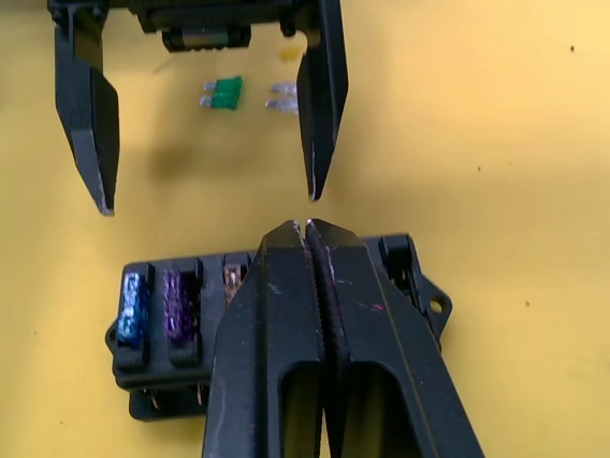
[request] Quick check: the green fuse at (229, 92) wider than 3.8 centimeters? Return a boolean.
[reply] false
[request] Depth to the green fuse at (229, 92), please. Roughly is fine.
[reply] 8 inches
